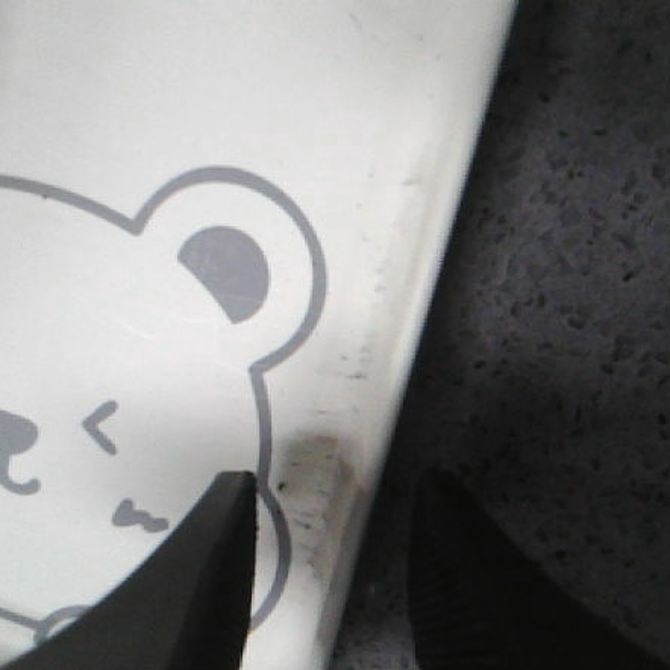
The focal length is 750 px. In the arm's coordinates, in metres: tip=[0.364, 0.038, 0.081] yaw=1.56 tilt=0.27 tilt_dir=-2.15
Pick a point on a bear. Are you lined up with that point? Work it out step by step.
Bear: at (67, 352)
Where the gripper would land: (348, 501)
Offset right in the image ≈ -0.053 m
Offset up in the image ≈ 0.021 m
Image right, in the arm's axes = (cos(yaw), sin(yaw)) = (cos(1.56), sin(1.56)) = (0.011, 1.000)
Image up, in the arm's axes = (-sin(yaw), cos(yaw)) = (-1.000, 0.011)
Move = offset right · image right + offset up · image up = -0.053 · (0.011, 1.000) + 0.021 · (-1.000, 0.011) = (-0.022, -0.053) m
Target = tip + move = (0.364, 0.038) + (-0.022, -0.053) = (0.342, -0.015) m
Length of the move = √((-0.022)² + (-0.053)²) = 0.057 m
Lined up (within 0.02 m)? 0.057 ≥ 0.02, so no
